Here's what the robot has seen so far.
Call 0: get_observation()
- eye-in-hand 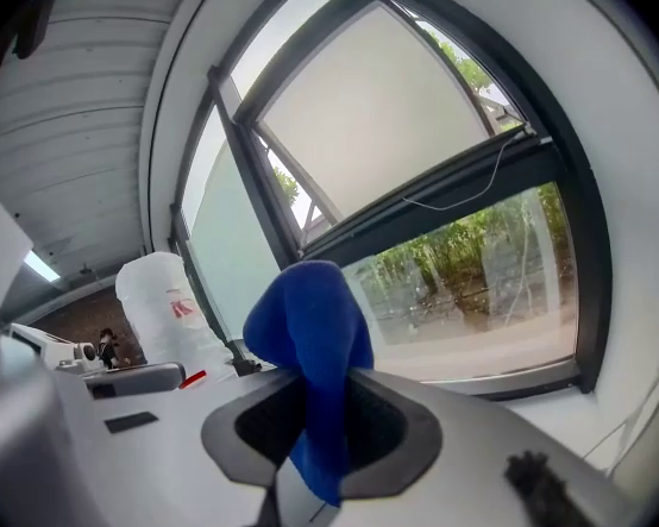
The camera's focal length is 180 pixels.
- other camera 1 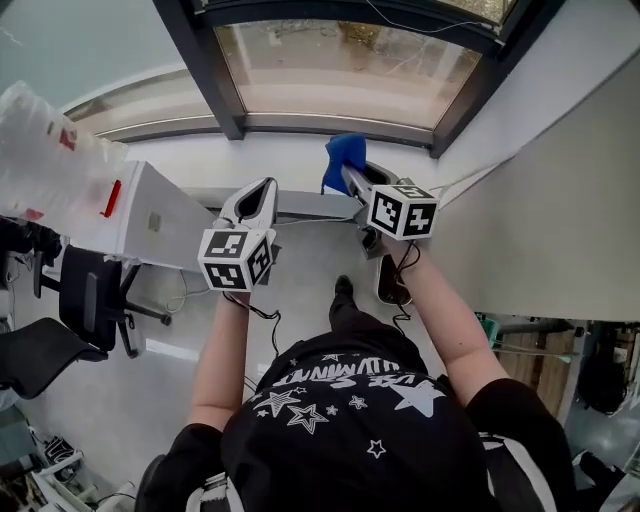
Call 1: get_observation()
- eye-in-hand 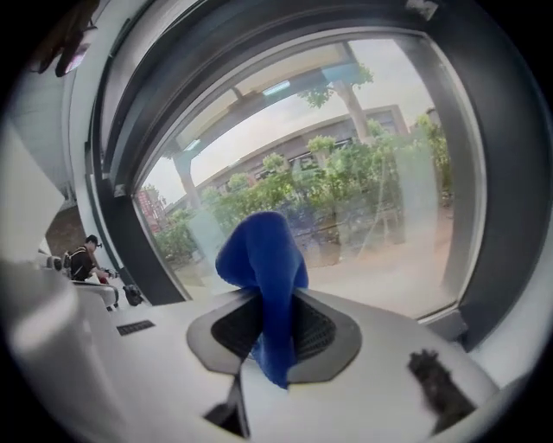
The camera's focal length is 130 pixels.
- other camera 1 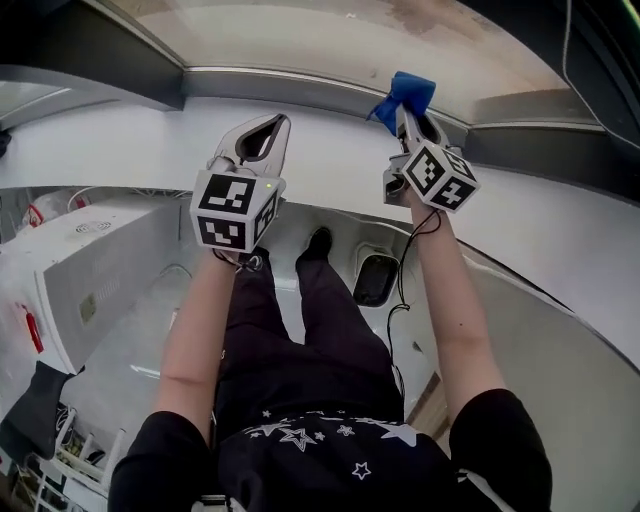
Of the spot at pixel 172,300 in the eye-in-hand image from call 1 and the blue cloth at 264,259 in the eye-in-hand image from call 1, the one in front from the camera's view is the blue cloth at 264,259 in the eye-in-hand image from call 1.
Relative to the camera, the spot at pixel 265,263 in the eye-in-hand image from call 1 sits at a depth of 9.5 cm.
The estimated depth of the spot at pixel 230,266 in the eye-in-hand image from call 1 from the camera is 11.1 cm.
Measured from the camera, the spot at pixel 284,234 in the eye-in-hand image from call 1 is 10.3 cm away.
